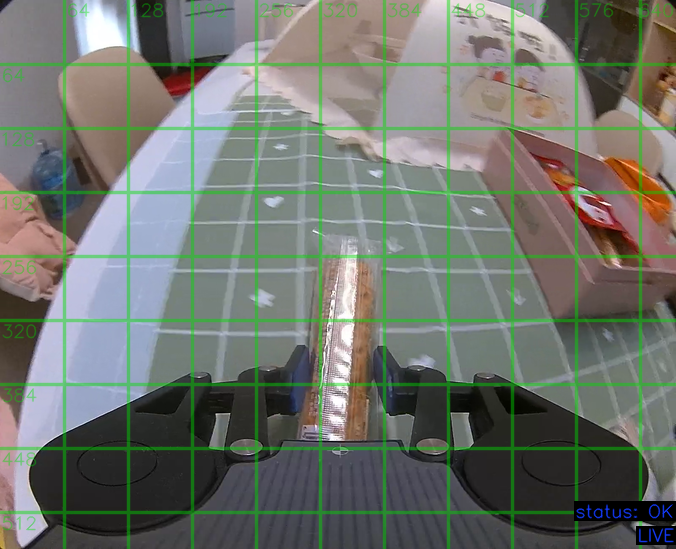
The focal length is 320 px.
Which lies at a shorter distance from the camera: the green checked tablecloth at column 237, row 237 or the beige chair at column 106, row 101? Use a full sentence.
Looking at the green checked tablecloth at column 237, row 237 and the beige chair at column 106, row 101, what sits nearer the lens is the green checked tablecloth.

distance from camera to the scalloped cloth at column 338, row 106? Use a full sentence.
Seen from the camera, the scalloped cloth at column 338, row 106 lies at a depth of 38.7 centimeters.

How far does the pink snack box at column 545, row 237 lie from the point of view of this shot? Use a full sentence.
The distance between the camera and the pink snack box at column 545, row 237 comes out to 22.2 centimeters.

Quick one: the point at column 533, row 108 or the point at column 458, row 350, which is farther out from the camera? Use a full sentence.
Of the pair the point at column 458, row 350 and the point at column 533, row 108, the one farther out is the point at column 533, row 108.

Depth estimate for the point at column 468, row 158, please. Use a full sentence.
From where the picture was taken, the point at column 468, row 158 is about 33.6 centimeters away.

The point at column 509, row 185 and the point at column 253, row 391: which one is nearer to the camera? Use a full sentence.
From the camera's viewpoint, the closer of the point at column 509, row 185 and the point at column 253, row 391 is the point at column 253, row 391.

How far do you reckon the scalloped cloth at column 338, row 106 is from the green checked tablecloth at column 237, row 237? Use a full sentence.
The straight-line distance between the scalloped cloth at column 338, row 106 and the green checked tablecloth at column 237, row 237 is 26.7 centimeters.

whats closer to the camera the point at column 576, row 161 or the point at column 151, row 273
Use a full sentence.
In the comparison between the point at column 576, row 161 and the point at column 151, row 273, the closer to the camera is the point at column 151, row 273.

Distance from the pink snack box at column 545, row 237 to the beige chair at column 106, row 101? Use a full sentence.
Going straight from the beige chair at column 106, row 101 to the pink snack box at column 545, row 237 covers 91.8 centimeters.

